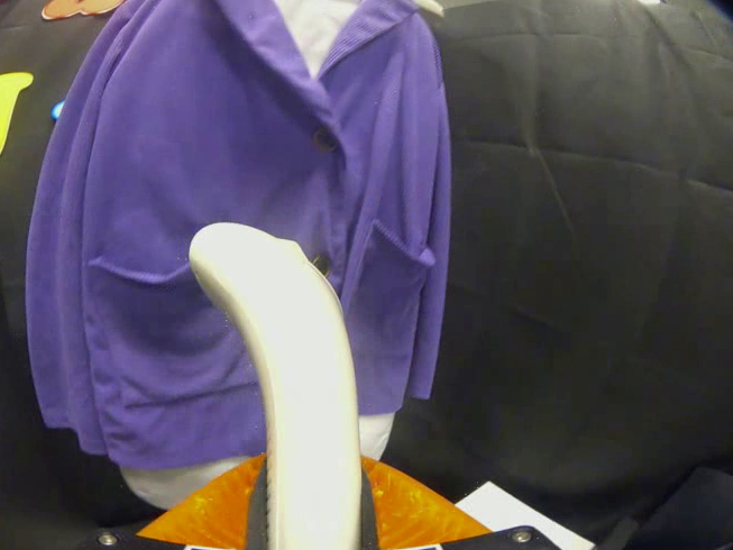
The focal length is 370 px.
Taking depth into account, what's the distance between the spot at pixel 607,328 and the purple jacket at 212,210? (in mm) Approximately 736 millimetres
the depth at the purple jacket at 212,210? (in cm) Approximately 27.0 centimetres
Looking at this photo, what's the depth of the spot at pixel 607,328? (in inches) Approximately 24.8 inches
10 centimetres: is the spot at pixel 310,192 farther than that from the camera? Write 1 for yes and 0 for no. 1
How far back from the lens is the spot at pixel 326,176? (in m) Approximately 0.303 metres
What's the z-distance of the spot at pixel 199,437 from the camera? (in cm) Approximately 29.7 centimetres
